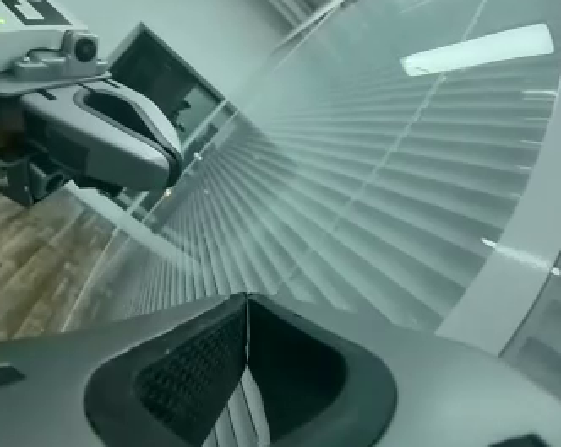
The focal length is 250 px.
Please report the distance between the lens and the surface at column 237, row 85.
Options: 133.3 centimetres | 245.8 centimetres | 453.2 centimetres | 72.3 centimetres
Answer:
245.8 centimetres
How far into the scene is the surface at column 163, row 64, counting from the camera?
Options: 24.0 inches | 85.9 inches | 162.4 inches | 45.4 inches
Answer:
85.9 inches
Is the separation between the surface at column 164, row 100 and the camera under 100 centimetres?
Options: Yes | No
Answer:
No
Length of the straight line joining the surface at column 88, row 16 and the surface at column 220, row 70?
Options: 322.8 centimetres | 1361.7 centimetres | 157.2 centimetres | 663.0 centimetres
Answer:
157.2 centimetres
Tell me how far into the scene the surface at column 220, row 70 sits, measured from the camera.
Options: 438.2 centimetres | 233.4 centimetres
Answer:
233.4 centimetres
